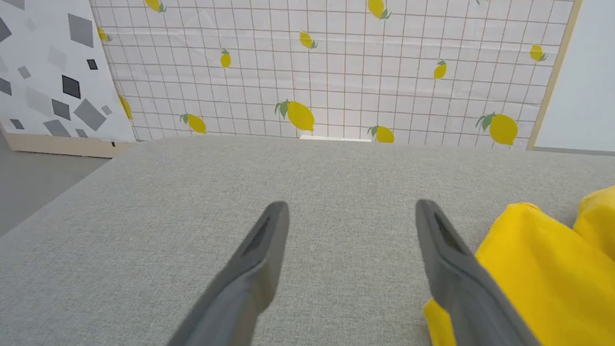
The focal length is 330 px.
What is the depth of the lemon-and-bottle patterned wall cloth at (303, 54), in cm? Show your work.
Physical size ≈ 124.7 cm
Edge pixels: (106, 54), (559, 54)
Apparent size = 559 - 106 = 453 px
Distance = focal length * physical size / apparent size = 330 * 124.7 / 453 = 90.8 cm
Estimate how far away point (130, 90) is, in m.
0.986
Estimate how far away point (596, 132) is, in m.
1.076
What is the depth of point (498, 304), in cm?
6.8
